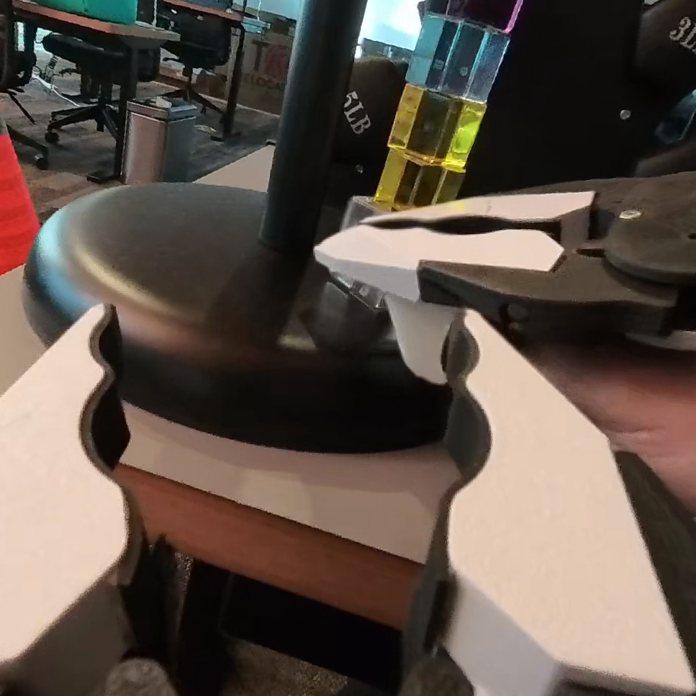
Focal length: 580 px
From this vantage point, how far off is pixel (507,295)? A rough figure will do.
around 17 cm
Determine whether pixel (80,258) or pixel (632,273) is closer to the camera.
pixel (632,273)
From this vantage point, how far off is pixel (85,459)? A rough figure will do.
around 8 cm
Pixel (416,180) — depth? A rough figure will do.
around 24 cm
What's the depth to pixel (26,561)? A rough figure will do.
around 7 cm
